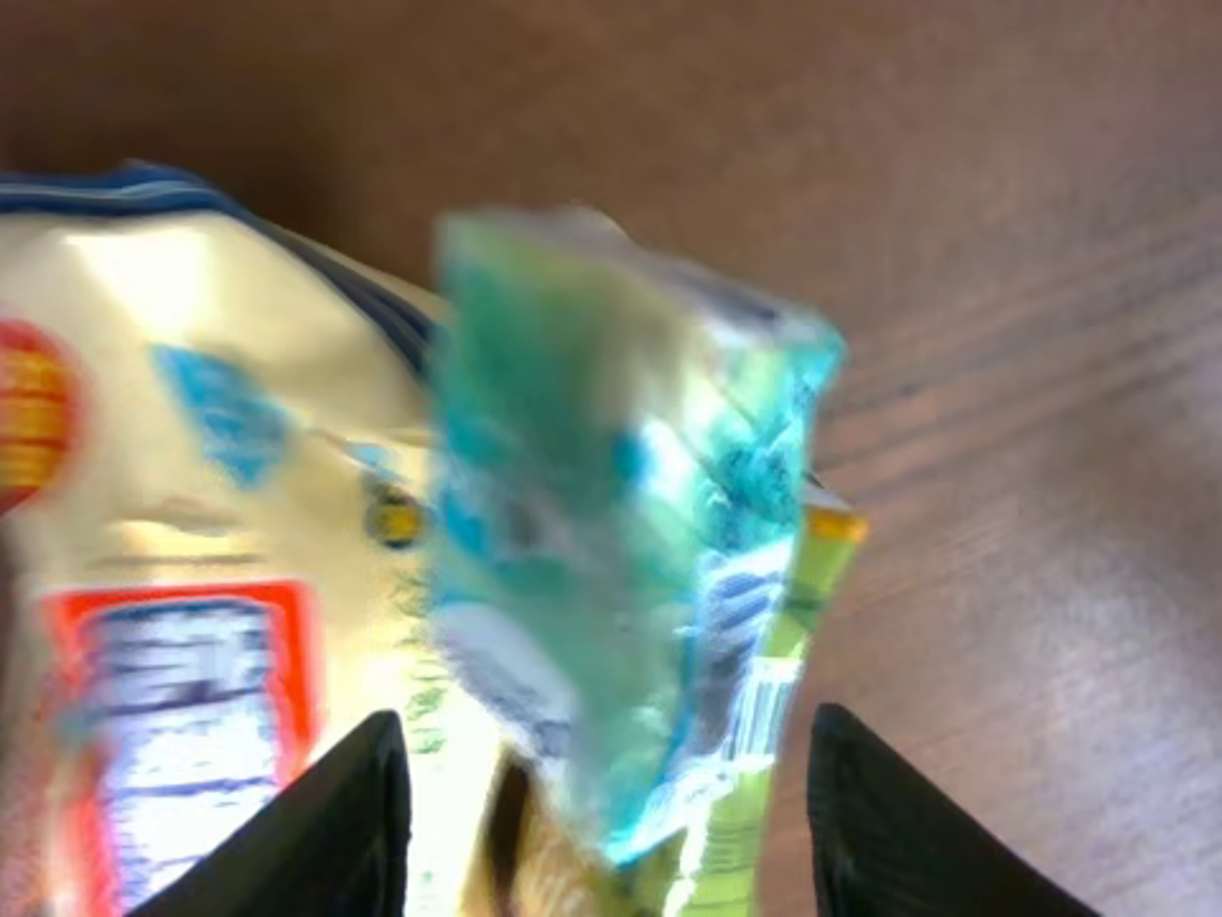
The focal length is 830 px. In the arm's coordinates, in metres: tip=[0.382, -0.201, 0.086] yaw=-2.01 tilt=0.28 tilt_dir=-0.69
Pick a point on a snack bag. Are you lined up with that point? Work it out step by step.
Snack bag: pixel (630, 378)
Where the gripper would land: (600, 693)
Gap right in the image: about 0.002 m
Gap up in the image: about 0.042 m
Image right, in the arm's axes = (cos(yaw), sin(yaw)) = (cos(-2.01), sin(-2.01)) = (-0.425, -0.905)
Image up, in the arm's axes = (-sin(yaw), cos(yaw)) = (0.905, -0.425)
Move = gap right * image right + gap up * image up = 0.002 * (-0.425, -0.905) + 0.042 * (0.905, -0.425) = (0.037, -0.020) m
New position = tip + move = (0.382, -0.201) + (0.037, -0.020) = (0.419, -0.221) m
Length of the move = sqrt(0.037^2 + (-0.020)^2) = 0.042 m
Lined up (within 0.02 m)? 0.042 >= 0.02, so no
